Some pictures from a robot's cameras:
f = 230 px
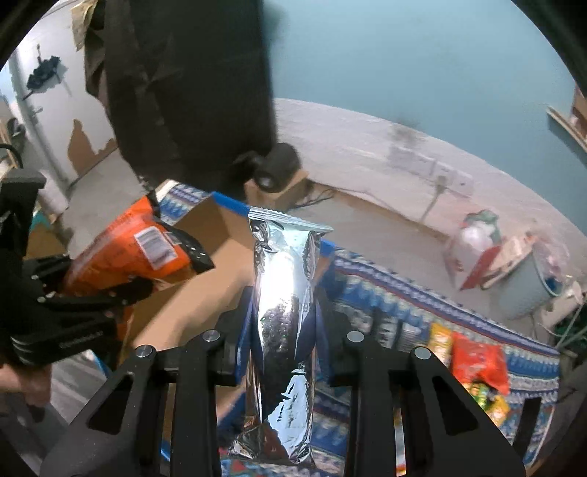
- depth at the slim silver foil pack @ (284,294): 3.9 in
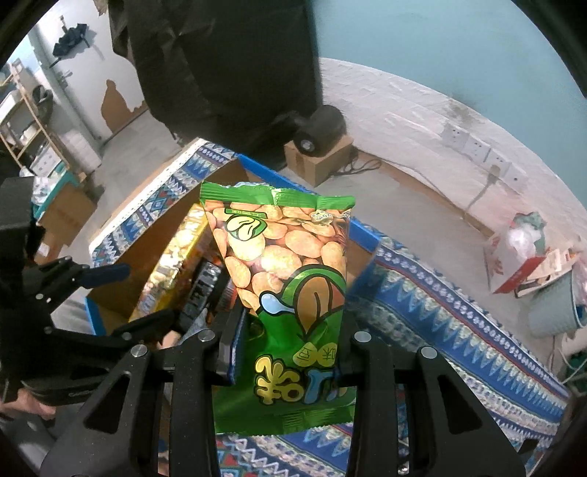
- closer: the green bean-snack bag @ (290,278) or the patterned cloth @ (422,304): The green bean-snack bag
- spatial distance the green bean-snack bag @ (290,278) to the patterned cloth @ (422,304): 9.8 in
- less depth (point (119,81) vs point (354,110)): Point (354,110)
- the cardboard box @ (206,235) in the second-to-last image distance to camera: 14.9 in
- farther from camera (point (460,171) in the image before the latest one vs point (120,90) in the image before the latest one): Point (460,171) in the image before the latest one
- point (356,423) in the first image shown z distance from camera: 1.6 in
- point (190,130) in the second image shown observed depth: 26.1 in
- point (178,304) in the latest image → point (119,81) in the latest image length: 97.6 in
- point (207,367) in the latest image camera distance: 2.5 in
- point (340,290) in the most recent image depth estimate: 3.3 in
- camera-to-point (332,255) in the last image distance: 3.5 in
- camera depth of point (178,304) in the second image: 9.0 in
